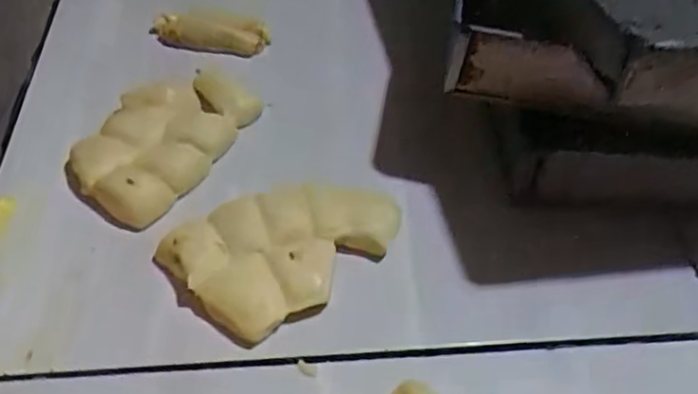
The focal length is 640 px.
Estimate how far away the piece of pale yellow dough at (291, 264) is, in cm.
43.4
